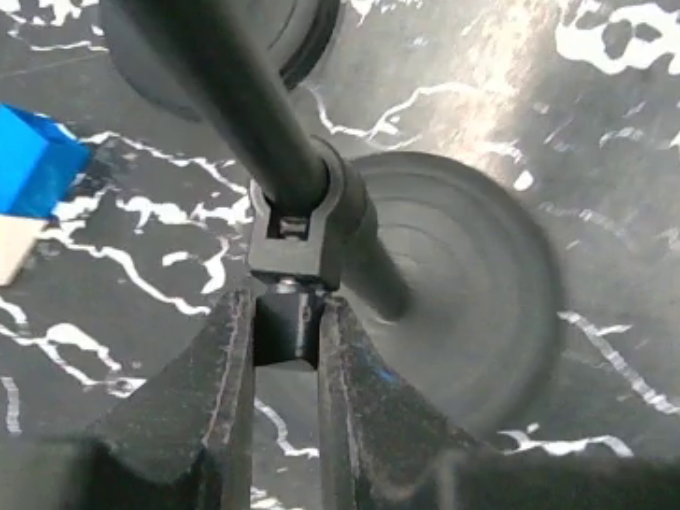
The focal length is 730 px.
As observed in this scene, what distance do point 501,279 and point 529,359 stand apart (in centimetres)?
3.1

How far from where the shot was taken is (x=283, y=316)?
13.1cm

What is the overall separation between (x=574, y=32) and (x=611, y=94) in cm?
2.7

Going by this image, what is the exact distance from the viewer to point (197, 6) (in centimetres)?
6.8

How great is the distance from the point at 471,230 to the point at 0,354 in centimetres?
22.8

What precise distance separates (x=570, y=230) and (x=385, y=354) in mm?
85

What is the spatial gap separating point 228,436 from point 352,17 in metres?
0.251

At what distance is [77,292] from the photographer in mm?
333

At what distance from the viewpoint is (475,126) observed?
28.6cm

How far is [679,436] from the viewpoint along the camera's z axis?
266mm

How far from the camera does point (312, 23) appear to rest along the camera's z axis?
0.291m

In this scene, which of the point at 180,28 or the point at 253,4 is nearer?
the point at 180,28

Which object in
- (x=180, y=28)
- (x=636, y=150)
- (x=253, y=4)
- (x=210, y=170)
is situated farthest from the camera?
(x=210, y=170)

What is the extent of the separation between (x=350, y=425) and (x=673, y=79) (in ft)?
0.770

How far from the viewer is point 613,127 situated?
27.3 cm

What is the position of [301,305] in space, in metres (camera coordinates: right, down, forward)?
(-0.007, 0.009, 0.131)

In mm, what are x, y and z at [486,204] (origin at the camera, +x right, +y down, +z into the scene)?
(56, -19, 283)

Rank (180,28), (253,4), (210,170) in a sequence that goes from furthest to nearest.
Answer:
(210,170)
(253,4)
(180,28)

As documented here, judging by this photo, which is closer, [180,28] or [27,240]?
[180,28]

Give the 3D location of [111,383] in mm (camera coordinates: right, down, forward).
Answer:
(-103, 58, 327)

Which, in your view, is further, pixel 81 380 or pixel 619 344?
pixel 81 380

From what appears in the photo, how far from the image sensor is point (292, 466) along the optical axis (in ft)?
0.995

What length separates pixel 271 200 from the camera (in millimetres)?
128
